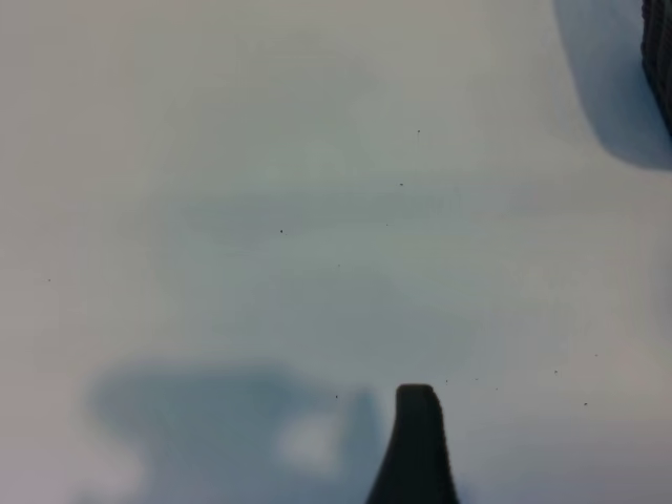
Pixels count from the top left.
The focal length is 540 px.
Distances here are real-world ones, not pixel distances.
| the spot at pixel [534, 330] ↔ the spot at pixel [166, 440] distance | 21.4 centimetres |
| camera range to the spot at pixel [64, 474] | 28.3 centimetres |
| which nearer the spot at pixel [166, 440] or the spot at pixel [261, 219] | the spot at pixel [166, 440] |
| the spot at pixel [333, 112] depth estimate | 40.0 centimetres |
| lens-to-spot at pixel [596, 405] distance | 29.4 centimetres |
